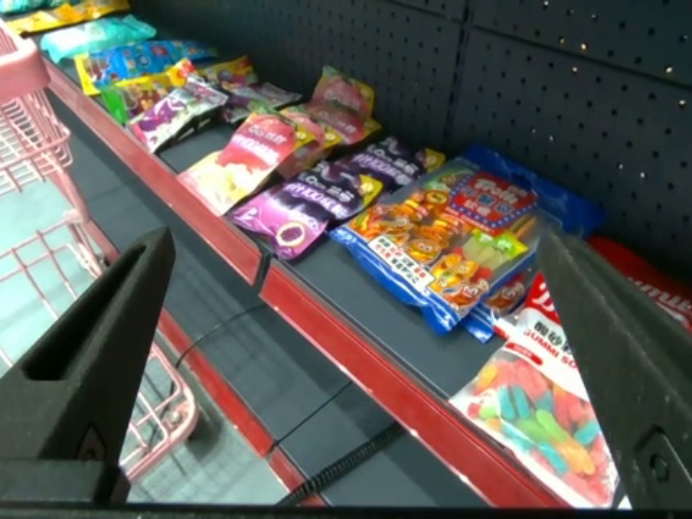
Between point [296, 173] and point [2, 424], the one closer to the camera is point [2, 424].
From the lens, the candy bags at [449, 229] is about 470 millimetres away.
The camera is separated from point [447, 179] by 528 millimetres.
The distance between the lens and point [505, 336] is 419 millimetres.
Relative to the camera, point [522, 136] sits at a depth of 546 millimetres.
